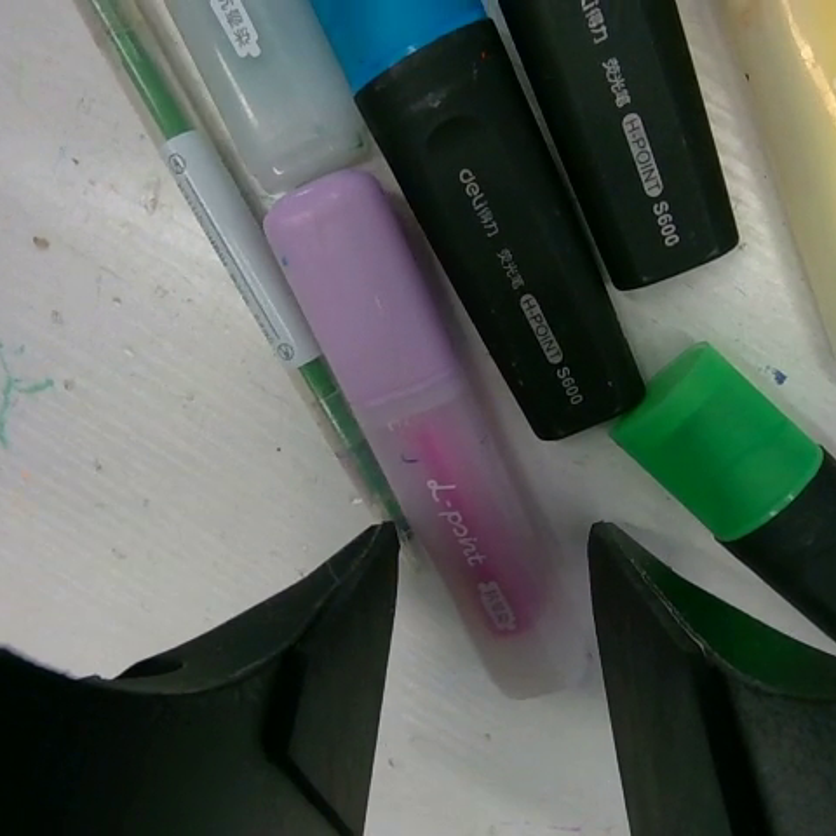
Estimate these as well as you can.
**Question:** What's the forward offset of the yellow highlighter at (826, 65) from the fingertips along the tool axis?
Options: 27.4 centimeters | 6.2 centimeters | 2.9 centimeters | 13.0 centimeters
**Answer:** 2.9 centimeters

**Question:** What's the forward offset of the purple cap at (335, 234) from the fingertips along the tool axis?
**Answer:** 2.3 centimeters.

**Question:** Need depth of the green cap at (706, 434) from the camera.
Options: 3.8 centimeters | 23.2 centimeters | 7.0 centimeters | 12.7 centimeters
**Answer:** 12.7 centimeters

**Question:** Which side of the fingers is the purple cap at (335, 234) on, and how far over?
Options: left 2.8 centimeters | right 2.8 centimeters
**Answer:** left 2.8 centimeters

